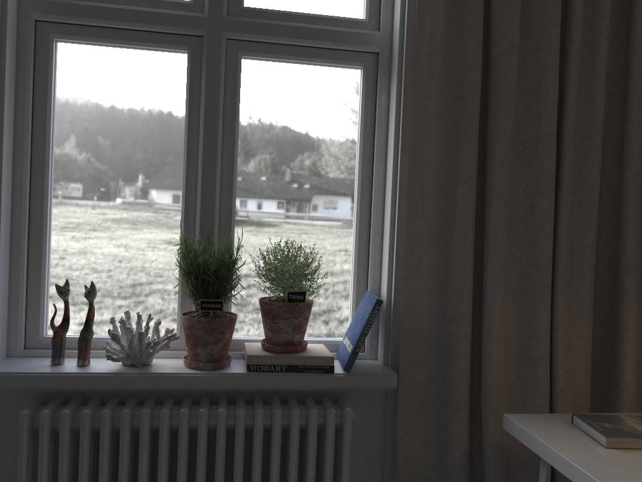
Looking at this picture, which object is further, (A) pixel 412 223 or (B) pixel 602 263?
(B) pixel 602 263

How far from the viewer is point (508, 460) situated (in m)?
1.54

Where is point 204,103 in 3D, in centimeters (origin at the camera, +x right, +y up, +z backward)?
(-33, 39, -159)

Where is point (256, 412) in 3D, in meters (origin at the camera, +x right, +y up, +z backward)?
(-0.17, -0.45, -1.44)

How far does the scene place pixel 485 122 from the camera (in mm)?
1570

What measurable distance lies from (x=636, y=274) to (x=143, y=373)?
4.43 feet

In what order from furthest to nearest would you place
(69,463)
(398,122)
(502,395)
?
(398,122) > (502,395) > (69,463)

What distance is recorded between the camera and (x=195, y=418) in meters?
1.45

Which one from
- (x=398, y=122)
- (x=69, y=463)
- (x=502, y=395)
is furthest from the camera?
(x=398, y=122)

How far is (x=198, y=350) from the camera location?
149cm

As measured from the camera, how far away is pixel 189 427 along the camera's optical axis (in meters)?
1.45

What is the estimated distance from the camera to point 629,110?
61.1 inches

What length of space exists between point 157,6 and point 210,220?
2.06 ft

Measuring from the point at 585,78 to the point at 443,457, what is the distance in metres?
1.14

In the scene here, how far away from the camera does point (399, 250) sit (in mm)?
1597

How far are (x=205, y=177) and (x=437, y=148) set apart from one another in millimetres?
661

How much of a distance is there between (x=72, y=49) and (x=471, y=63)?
3.65 ft

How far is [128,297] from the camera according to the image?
5.31 ft

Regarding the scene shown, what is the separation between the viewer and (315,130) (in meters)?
1.69

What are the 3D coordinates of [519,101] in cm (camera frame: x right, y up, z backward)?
(56, 38, -156)

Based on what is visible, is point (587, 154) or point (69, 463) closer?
point (69, 463)

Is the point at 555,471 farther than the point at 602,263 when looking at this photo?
No

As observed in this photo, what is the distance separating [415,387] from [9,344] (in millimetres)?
1127
